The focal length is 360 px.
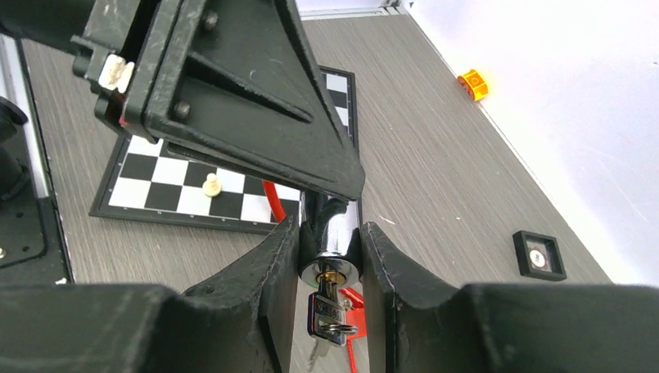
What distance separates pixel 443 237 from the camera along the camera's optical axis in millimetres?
522

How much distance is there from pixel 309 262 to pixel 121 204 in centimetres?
35.3

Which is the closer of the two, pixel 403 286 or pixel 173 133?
pixel 403 286

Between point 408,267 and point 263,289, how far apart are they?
0.038 metres

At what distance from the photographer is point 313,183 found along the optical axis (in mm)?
133

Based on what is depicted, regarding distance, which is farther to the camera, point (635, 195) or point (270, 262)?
point (635, 195)

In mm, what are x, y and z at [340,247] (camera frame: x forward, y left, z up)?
(129, -4, -22)

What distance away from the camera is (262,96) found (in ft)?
0.394

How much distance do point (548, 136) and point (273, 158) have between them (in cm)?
65.9

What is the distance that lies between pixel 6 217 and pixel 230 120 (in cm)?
39.7

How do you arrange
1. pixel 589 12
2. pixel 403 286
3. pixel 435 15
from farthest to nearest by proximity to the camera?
1. pixel 435 15
2. pixel 589 12
3. pixel 403 286

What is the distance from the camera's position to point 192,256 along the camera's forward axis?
0.411m

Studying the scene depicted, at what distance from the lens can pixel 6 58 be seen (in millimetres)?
468

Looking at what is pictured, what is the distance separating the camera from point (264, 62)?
0.402 feet

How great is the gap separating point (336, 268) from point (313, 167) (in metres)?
0.038

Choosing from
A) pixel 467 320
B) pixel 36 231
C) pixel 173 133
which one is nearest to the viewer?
pixel 467 320

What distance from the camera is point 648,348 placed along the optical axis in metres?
0.030

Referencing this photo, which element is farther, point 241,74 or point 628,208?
point 628,208

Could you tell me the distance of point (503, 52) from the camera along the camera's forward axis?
65.9 centimetres

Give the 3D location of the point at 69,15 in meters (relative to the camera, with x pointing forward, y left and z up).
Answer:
(0.113, 0.082, 0.054)

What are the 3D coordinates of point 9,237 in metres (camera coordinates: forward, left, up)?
(0.362, 0.324, -0.052)

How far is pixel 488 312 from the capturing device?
32mm

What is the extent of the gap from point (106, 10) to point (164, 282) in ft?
1.137
